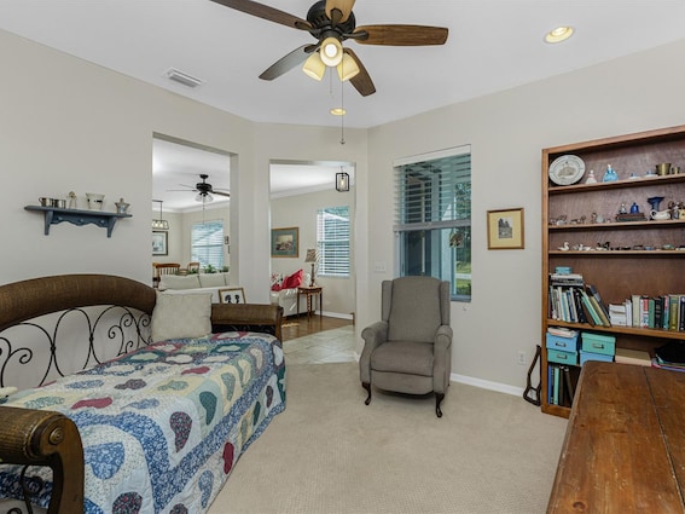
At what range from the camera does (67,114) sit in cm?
253

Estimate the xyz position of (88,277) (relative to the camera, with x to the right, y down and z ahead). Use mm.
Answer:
(-1729, 140, 2376)

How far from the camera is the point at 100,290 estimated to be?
243 cm

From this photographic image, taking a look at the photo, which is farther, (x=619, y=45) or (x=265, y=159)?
(x=265, y=159)

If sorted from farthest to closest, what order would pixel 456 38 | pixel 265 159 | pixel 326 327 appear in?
pixel 326 327 > pixel 265 159 > pixel 456 38

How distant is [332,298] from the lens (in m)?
6.84

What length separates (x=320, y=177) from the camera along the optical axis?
6184mm

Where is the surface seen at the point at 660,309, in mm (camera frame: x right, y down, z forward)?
(2143, 349, 2173)

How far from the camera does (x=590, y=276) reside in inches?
103

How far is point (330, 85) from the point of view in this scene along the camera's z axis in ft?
9.53

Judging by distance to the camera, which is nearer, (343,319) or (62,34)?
(62,34)

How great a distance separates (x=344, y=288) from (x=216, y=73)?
4.53 m

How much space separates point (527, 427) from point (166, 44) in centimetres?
373

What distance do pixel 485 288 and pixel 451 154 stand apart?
53.9 inches

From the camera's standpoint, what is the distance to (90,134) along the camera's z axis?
2.64 m

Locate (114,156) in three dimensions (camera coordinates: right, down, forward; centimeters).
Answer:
(-183, -81, 278)

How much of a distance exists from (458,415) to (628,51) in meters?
2.99

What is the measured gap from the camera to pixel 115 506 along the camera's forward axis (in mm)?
1229

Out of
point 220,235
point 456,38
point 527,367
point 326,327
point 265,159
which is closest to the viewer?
point 456,38

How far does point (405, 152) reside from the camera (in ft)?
12.0

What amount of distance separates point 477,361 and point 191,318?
2.57m

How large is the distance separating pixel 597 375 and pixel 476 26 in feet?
6.98

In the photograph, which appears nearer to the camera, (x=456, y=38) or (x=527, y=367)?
(x=456, y=38)
